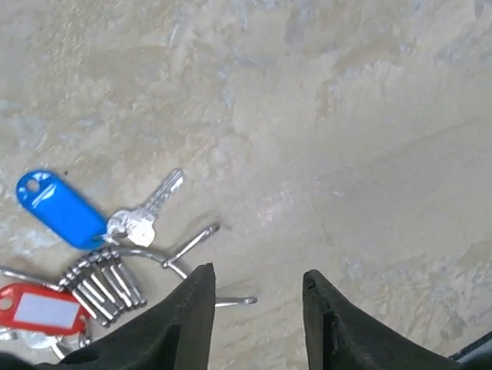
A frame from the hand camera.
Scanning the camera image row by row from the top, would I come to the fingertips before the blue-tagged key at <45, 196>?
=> no
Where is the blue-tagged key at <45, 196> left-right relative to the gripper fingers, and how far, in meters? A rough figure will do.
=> left by 0.10 metres
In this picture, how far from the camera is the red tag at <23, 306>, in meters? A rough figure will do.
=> 0.21 metres
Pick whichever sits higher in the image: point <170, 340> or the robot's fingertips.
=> the robot's fingertips
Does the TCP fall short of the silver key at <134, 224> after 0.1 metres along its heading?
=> no
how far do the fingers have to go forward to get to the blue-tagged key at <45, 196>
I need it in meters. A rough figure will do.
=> 0.07 metres
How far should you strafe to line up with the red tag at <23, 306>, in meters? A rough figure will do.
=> left by 0.12 metres
